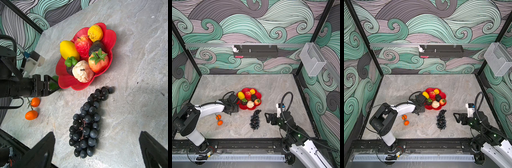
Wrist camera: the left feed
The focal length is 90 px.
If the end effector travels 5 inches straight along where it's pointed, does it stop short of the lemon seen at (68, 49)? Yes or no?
Yes.
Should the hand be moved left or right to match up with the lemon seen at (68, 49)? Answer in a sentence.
Relative to the end effector, the lemon seen at (68, 49) falls on the left.
